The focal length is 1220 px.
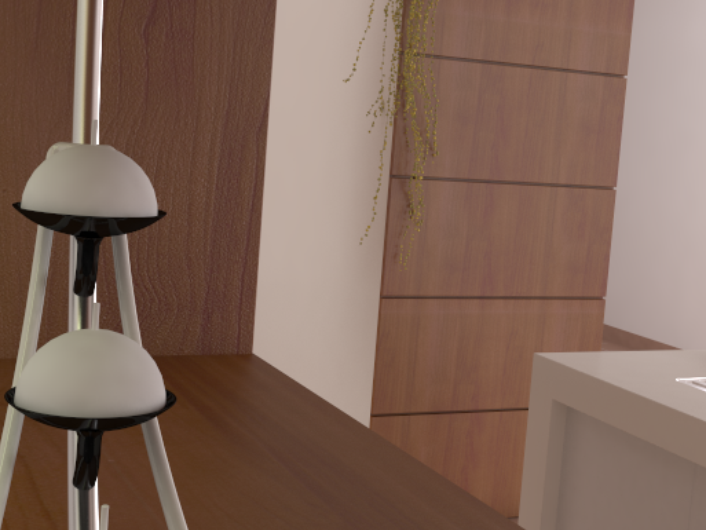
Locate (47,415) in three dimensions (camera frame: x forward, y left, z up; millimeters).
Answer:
(297, 73, -36)

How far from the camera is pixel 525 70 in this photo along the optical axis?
4.12 m

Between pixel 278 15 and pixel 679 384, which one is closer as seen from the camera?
pixel 679 384

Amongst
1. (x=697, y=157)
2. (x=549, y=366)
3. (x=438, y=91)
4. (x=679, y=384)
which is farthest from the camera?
(x=697, y=157)

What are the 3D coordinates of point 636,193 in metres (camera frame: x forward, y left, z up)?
(7.86, -1.85, 0.47)

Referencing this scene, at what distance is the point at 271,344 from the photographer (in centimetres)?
497

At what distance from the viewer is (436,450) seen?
420cm

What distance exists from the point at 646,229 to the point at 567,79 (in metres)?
3.77

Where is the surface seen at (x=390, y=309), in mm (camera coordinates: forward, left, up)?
(4050, -124, -145)

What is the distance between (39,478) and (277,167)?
4512 mm

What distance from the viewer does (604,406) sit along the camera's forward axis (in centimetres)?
297

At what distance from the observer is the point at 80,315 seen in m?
0.36

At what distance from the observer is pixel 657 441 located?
2.78 meters

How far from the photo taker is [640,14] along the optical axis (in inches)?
308

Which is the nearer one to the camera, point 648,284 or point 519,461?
point 519,461

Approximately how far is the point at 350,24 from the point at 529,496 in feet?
6.12

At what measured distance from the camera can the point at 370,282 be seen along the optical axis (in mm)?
4112

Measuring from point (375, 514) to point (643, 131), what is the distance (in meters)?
7.64

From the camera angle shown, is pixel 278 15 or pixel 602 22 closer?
pixel 602 22

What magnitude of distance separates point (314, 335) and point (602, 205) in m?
1.16

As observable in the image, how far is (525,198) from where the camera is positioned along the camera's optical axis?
165 inches

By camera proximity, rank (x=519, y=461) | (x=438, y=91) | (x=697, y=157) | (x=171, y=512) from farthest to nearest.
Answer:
(x=697, y=157) > (x=519, y=461) > (x=438, y=91) > (x=171, y=512)

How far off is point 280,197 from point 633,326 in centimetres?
369
